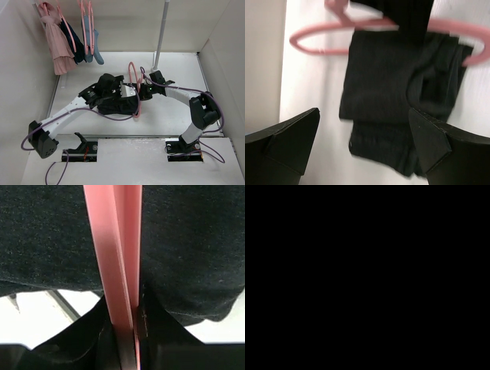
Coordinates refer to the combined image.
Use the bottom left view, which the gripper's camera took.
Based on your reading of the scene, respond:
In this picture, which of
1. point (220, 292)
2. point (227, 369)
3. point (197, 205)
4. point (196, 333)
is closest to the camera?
point (227, 369)

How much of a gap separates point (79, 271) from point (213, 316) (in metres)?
0.085

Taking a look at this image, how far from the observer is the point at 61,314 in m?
0.405

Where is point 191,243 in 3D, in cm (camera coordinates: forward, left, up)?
(15.6, -3.5, 1.7)

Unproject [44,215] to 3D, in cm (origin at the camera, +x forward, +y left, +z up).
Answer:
(16.9, 4.2, 3.4)

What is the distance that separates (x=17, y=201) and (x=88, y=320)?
100mm

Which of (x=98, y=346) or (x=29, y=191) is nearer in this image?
(x=98, y=346)

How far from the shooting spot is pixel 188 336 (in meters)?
0.082

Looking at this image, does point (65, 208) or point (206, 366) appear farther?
point (65, 208)

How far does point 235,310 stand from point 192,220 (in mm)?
80

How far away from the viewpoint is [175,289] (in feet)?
0.573

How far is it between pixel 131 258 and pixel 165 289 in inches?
3.08

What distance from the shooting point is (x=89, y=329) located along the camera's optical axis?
0.090m

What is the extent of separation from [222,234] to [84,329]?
0.091 m

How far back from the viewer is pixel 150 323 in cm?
9.3

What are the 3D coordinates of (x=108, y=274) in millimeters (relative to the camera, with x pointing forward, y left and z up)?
(91, 4, 1)

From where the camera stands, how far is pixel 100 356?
0.221ft

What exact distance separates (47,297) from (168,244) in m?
0.286

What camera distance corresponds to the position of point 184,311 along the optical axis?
7.20 inches

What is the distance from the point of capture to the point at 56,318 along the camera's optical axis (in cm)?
41.8

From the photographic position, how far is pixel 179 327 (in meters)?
0.089

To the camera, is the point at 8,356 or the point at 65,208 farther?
the point at 65,208

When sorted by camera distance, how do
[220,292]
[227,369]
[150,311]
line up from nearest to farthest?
[227,369] → [150,311] → [220,292]
